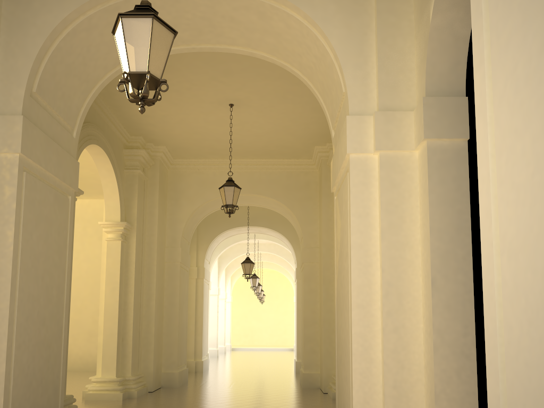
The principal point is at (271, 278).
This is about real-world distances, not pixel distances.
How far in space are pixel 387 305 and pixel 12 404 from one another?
4091mm

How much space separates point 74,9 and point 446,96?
165 inches

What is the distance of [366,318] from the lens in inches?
191

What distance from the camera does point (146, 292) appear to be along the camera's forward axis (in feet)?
40.8

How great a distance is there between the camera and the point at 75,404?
10.3m

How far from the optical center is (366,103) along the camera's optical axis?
16.7ft

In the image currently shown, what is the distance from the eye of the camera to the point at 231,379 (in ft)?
49.9

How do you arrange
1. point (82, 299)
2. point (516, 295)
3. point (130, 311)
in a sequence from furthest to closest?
point (82, 299) → point (130, 311) → point (516, 295)

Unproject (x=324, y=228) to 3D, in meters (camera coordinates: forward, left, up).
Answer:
(12.57, -1.43, 1.35)

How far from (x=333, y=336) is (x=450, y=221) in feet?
26.2

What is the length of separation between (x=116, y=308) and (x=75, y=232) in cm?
840

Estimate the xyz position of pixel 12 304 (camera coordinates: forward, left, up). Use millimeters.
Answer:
(4958, 2766, -282)

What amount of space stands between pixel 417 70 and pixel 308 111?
5878mm

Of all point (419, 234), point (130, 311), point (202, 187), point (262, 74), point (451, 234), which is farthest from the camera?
point (202, 187)

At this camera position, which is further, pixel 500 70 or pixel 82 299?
pixel 82 299

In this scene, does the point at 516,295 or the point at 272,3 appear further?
the point at 272,3

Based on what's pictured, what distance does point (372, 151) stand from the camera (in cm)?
500

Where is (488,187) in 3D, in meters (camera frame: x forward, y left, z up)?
(1.73, -0.81, 0.34)

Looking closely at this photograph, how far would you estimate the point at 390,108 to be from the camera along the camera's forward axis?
499 cm

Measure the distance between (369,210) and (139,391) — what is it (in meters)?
8.51

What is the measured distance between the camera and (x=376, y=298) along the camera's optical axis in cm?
487

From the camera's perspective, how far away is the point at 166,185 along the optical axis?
13640 mm
